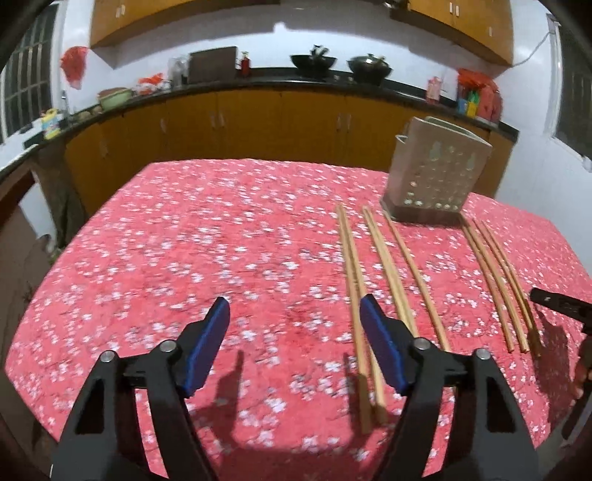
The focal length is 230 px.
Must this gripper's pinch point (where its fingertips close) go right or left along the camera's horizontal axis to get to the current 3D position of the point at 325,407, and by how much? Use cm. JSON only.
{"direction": "right", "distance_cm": 2.1}

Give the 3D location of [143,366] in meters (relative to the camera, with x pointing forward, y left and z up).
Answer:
(0.060, 0.056, -0.046)

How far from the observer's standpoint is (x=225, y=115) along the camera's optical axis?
3.903ft

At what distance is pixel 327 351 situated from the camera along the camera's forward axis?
0.159 metres

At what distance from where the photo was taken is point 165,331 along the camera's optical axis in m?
0.157

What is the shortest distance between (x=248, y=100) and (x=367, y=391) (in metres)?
1.402

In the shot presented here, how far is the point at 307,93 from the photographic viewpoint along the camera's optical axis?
3.645 feet

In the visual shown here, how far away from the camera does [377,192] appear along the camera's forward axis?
0.349 metres

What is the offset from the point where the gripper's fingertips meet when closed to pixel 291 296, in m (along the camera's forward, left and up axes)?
(0.066, 0.003, -0.015)

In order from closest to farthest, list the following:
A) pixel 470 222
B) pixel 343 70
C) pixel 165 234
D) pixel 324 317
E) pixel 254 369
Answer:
pixel 254 369
pixel 324 317
pixel 165 234
pixel 470 222
pixel 343 70

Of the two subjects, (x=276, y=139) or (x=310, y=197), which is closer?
(x=310, y=197)

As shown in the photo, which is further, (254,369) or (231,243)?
(231,243)

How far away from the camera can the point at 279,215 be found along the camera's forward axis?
0.287 m

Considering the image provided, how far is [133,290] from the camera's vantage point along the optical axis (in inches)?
7.19

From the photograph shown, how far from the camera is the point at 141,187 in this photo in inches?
13.24

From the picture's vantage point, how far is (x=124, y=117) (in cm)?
110.2

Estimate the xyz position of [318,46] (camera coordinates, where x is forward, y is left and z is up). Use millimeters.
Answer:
(1046, -147, 1219)

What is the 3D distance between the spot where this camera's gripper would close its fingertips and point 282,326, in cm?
5.7

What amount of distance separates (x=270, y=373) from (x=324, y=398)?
0.043 meters

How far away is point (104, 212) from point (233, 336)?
1.032 ft

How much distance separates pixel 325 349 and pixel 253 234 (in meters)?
0.149

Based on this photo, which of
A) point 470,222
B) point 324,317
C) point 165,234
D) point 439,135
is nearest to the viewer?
point 324,317

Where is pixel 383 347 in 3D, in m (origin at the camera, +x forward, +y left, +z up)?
(0.080, -0.036, -0.043)

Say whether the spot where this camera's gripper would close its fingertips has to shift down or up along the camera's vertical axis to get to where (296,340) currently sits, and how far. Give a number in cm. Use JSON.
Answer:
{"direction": "down", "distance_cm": 4.3}

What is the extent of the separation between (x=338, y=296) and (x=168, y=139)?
5.139 ft

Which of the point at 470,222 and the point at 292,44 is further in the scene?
the point at 292,44

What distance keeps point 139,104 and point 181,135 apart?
16.75 inches
